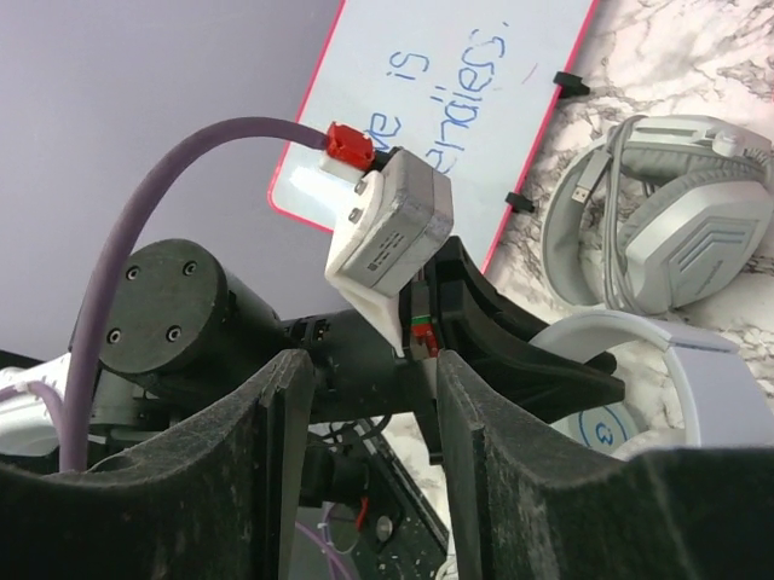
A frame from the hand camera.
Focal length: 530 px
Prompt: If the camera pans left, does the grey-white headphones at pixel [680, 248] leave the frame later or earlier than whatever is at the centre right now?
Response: earlier

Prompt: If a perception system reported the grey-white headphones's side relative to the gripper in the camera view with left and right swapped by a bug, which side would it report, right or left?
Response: left

